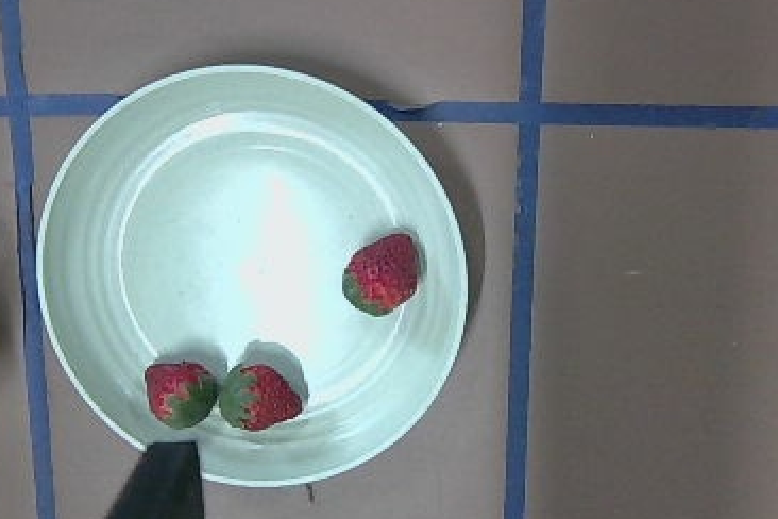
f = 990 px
fingertips to the strawberry seen at [379, 275] (inches) = 10.9
the plate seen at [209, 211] lateral offset from jaws (inches) = 4.7 left
depth at the plate (inches) = 18.2
